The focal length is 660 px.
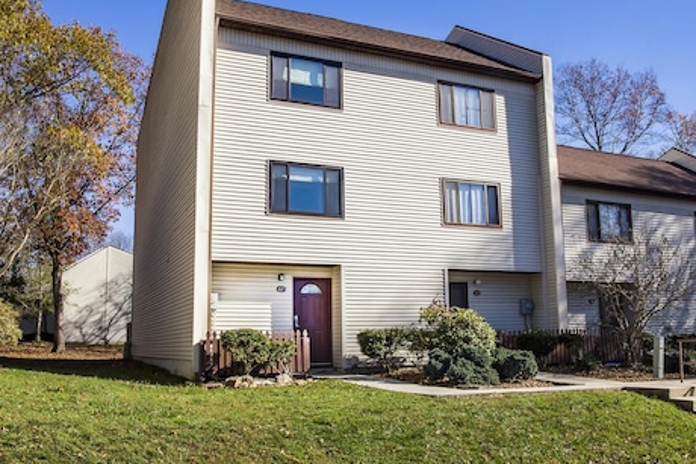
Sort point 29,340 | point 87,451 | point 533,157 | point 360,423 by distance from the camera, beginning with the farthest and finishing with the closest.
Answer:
point 29,340 > point 533,157 > point 360,423 > point 87,451

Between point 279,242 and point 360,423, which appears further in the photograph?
point 279,242

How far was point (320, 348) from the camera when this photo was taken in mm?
16521

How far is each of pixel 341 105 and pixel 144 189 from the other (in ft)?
33.7

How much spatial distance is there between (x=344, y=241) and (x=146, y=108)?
1257 cm

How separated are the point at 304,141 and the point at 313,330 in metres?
4.73

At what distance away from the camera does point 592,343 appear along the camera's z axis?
17.6 meters

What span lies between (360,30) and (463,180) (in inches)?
218

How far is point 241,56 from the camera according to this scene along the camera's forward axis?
16.5 metres

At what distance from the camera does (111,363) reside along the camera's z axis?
823 inches

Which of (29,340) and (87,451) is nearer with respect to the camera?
(87,451)

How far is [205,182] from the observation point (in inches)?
575

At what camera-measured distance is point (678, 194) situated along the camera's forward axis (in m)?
22.5

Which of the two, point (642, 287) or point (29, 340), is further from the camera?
point (29, 340)

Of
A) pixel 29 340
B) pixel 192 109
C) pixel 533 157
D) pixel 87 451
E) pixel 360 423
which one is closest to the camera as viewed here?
pixel 87 451

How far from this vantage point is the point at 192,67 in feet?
52.9

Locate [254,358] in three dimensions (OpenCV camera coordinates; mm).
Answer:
(-1802, 2474, 12894)

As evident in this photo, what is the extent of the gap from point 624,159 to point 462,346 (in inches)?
627

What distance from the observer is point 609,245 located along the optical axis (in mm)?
20676

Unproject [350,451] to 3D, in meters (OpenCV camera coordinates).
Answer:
(0.03, 2.56, 7.64)

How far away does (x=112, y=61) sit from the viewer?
2781cm

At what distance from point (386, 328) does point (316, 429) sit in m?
7.73

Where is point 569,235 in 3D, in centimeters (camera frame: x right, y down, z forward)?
(699, 9, 2045)
